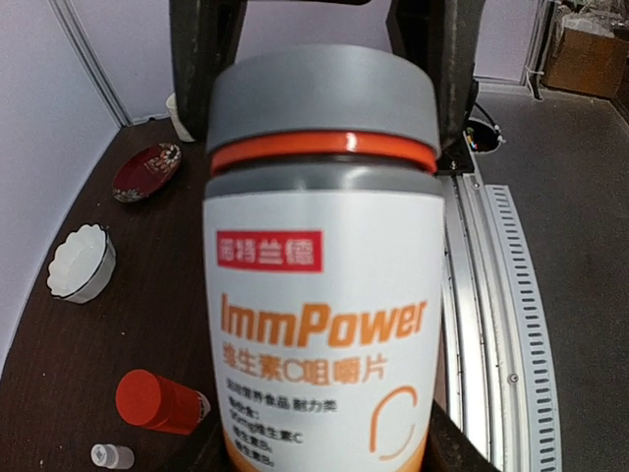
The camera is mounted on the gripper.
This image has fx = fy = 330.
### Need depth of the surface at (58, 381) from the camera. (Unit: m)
about 0.356 metres

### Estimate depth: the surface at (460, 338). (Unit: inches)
about 13.2 inches

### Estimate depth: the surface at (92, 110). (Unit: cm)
about 63.8 centimetres

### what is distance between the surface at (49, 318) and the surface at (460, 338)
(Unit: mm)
about 622 millimetres

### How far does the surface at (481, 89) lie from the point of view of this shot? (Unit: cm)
about 59.0 centimetres

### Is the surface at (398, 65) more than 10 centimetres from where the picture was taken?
no

